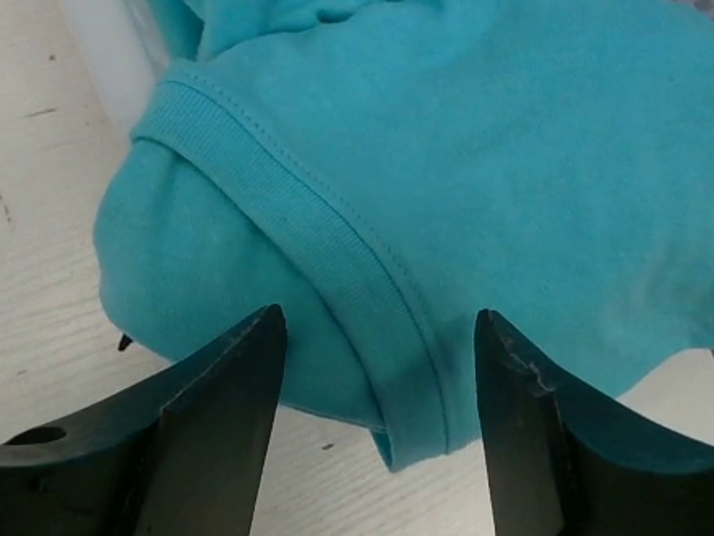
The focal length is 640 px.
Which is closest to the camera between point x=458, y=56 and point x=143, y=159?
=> point x=143, y=159
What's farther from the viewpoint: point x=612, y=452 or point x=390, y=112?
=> point x=390, y=112
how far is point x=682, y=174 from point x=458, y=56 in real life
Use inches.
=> ~2.6 inches
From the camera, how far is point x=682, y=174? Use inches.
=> ~6.3 inches
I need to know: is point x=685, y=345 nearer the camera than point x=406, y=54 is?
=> no
